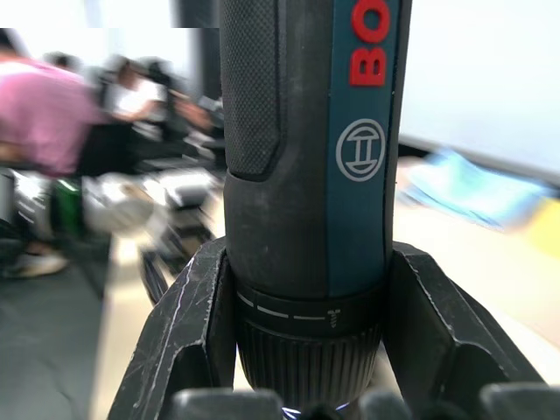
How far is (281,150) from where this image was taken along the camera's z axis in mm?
60

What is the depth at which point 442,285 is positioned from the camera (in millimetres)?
65

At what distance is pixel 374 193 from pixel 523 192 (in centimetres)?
72.4

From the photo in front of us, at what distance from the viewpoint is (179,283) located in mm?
68

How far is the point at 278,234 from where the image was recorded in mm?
64

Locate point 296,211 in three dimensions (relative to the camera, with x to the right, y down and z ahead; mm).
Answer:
(3, 1, 62)

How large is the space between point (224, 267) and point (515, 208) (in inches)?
27.05

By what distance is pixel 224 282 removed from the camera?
0.070m

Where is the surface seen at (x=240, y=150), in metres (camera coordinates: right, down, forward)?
(-0.008, -0.011, 0.065)

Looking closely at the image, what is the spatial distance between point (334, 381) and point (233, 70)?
69mm

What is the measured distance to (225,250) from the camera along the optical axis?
79mm

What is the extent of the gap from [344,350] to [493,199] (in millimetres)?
642

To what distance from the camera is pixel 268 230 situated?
6.5cm

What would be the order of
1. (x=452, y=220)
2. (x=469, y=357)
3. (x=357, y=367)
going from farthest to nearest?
(x=452, y=220) → (x=357, y=367) → (x=469, y=357)

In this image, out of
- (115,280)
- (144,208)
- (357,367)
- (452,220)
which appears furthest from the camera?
(452,220)

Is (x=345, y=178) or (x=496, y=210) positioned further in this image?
(x=496, y=210)

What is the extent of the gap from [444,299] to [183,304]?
0.156 feet

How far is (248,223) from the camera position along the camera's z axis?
0.220 feet

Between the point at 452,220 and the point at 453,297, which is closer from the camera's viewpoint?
the point at 453,297

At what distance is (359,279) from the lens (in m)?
0.069

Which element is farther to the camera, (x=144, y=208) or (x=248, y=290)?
(x=144, y=208)

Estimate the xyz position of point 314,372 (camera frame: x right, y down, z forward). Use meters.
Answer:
(0.007, 0.036, 0.074)
